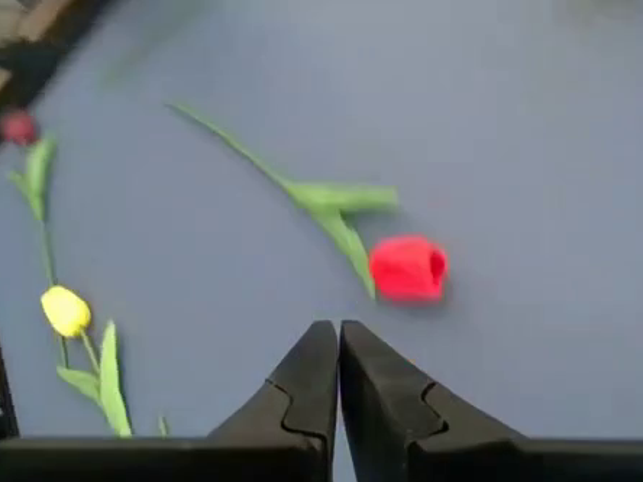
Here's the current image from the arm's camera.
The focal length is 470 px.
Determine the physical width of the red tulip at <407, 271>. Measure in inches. About 1.7 in.
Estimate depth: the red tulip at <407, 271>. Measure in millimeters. Somewhere near 259 mm.
